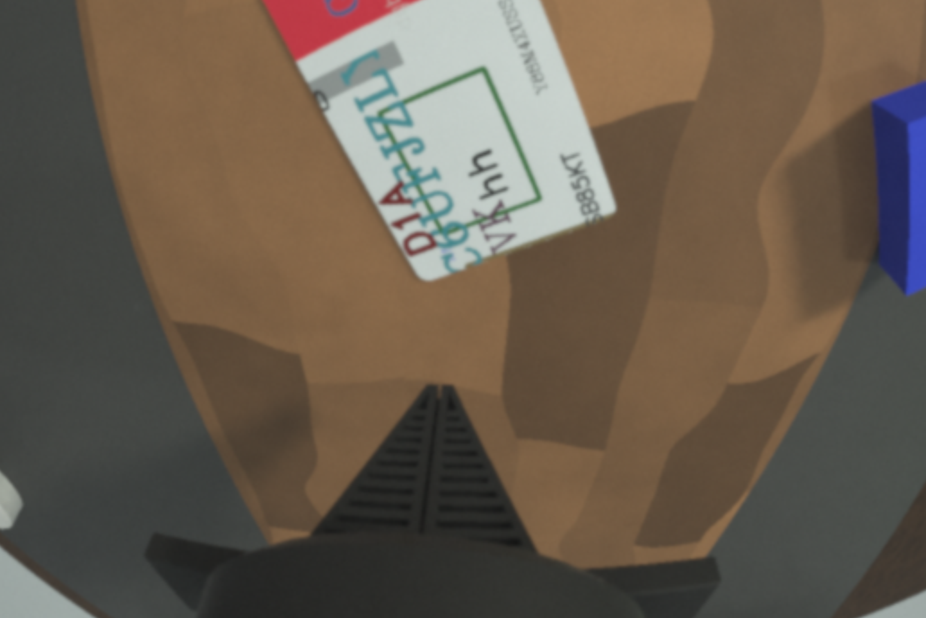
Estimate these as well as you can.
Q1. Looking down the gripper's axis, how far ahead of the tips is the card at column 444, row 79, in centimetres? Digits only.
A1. 3

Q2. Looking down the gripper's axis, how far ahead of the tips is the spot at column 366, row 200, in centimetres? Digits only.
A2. 3

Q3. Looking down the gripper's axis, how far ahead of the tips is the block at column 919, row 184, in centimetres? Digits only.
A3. 1

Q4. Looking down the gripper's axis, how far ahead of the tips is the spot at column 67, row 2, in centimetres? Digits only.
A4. 3

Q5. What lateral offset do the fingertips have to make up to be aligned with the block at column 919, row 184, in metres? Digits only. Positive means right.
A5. 0.12

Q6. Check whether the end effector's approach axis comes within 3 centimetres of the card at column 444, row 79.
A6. Nope.

